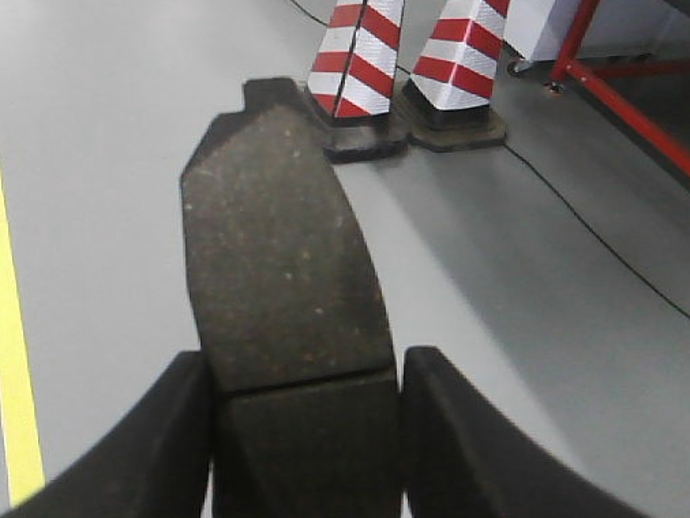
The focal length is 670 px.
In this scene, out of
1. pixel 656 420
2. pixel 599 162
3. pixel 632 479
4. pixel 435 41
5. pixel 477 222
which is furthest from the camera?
pixel 599 162

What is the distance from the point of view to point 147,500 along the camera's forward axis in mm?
83

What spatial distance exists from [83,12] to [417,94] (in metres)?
1.180

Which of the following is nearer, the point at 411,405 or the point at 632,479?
the point at 411,405

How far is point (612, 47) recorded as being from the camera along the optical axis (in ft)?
8.509

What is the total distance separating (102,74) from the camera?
200.8cm

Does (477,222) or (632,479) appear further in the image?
(477,222)

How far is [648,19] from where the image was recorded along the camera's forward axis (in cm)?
257.7

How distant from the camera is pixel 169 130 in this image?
188.4 centimetres

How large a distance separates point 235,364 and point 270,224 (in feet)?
0.083

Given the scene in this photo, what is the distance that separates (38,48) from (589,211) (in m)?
1.755

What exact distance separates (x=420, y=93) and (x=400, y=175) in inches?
13.36

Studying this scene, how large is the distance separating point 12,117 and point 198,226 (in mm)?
1908

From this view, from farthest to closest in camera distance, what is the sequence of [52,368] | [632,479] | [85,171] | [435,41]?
[435,41], [85,171], [632,479], [52,368]

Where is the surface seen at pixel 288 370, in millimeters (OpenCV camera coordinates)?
(-10, 19, 115)

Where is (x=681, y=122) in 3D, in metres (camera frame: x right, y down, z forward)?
(1.222, -0.503, 2.522)

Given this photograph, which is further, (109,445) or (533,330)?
(533,330)

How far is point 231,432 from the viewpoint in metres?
0.118

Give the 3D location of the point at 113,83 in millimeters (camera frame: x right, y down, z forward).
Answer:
(-701, -532, 1989)

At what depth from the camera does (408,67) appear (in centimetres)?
244.2

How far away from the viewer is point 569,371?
5.178ft

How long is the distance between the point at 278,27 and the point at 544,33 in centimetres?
95.0

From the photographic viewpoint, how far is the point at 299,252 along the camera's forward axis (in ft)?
0.386
